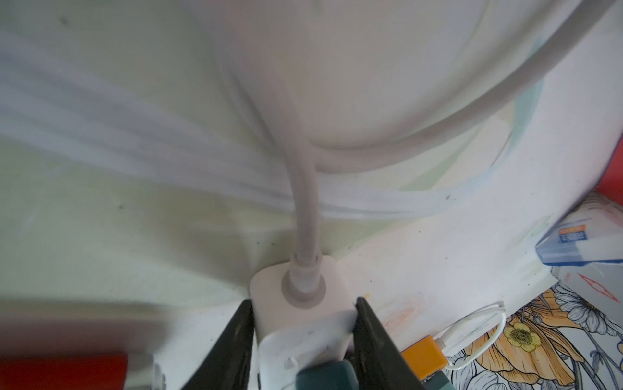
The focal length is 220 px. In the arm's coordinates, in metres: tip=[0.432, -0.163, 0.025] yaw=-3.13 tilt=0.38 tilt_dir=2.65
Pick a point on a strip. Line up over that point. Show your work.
Strip: pixel (303, 317)
Spot straight below the gripper: (305, 312)
Offset right in the image ≈ -0.003 m
Offset up in the image ≈ 0.013 m (measured parallel to the ground, though from here the point appears below the landing spot)
Image right, in the arm's axes = (cos(yaw), sin(yaw)) = (cos(-3.13), sin(-3.13)) = (-1.000, -0.012)
Image up, in the arm's axes = (-sin(yaw), cos(yaw)) = (0.012, -1.000)
Move = offset right × image right + offset up × image up = -0.003 × (-1.000, -0.012) + 0.013 × (0.012, -1.000) = (0.003, -0.013) m
Goal = tip + move = (0.432, -0.163) + (0.003, -0.013) = (0.435, -0.176) m
Length of the move = √(0.003² + (-0.013)²) = 0.013 m
Lined up already (within 0.02 m)? 0.013 < 0.02, so yes
